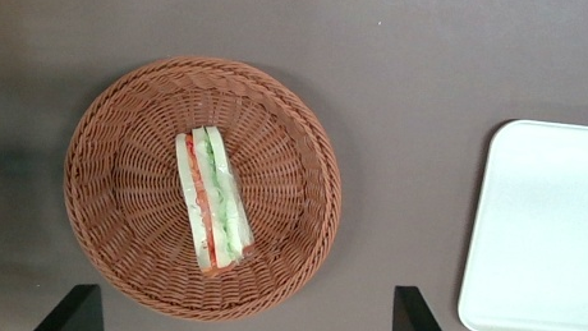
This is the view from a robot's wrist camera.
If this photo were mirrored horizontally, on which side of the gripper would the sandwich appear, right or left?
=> right
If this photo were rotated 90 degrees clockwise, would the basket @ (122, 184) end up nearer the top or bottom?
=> top
